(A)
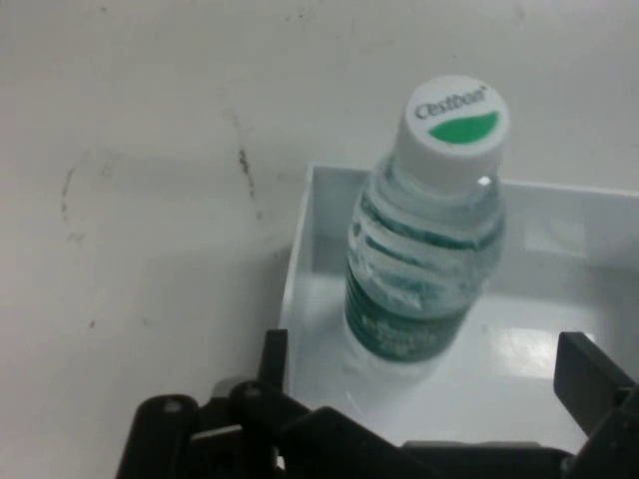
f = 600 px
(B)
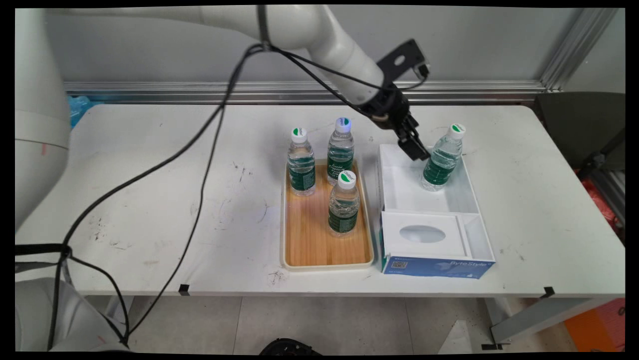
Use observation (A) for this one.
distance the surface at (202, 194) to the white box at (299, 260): 115 millimeters
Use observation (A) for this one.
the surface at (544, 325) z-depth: 352 millimeters
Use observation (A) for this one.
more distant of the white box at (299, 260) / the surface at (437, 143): the white box at (299, 260)
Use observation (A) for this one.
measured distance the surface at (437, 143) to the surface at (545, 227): 170 millimeters
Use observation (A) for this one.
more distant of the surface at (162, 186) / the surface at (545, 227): the surface at (162, 186)
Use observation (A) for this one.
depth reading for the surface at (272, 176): 400 millimeters
